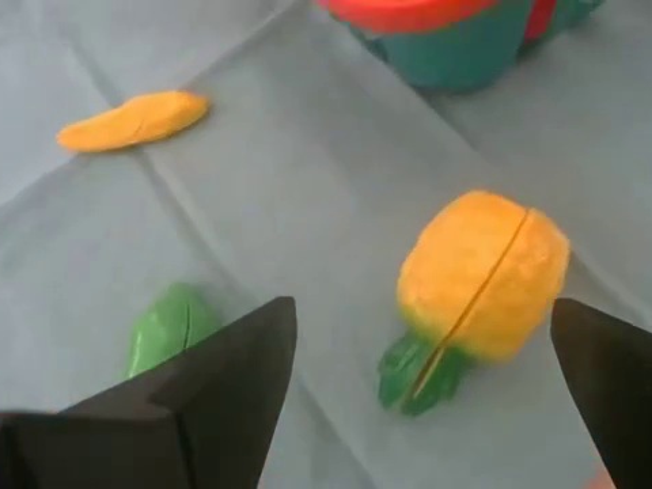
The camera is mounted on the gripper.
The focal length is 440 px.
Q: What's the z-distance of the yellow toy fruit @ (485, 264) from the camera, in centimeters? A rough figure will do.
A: 13 cm
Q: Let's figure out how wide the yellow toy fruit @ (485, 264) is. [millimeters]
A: 44 mm
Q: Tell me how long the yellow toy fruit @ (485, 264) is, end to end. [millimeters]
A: 76 mm
